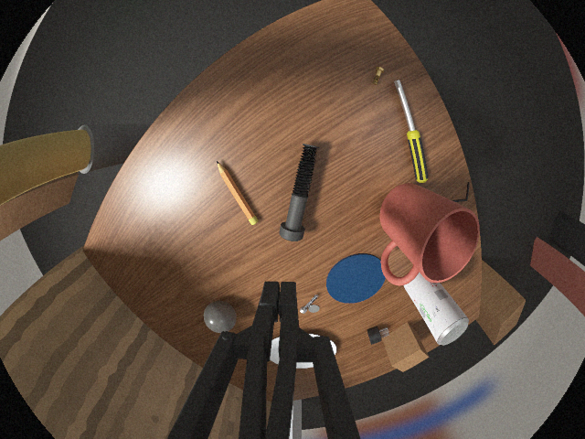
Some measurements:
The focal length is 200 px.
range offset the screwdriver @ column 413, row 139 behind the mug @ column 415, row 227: 32 millimeters
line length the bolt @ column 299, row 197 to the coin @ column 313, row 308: 201 millimeters
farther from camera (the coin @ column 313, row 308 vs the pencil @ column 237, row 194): the coin
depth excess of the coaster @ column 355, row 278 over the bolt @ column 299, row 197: 66 millimeters
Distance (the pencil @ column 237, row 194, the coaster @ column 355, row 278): 211 millimeters
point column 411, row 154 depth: 216 millimeters
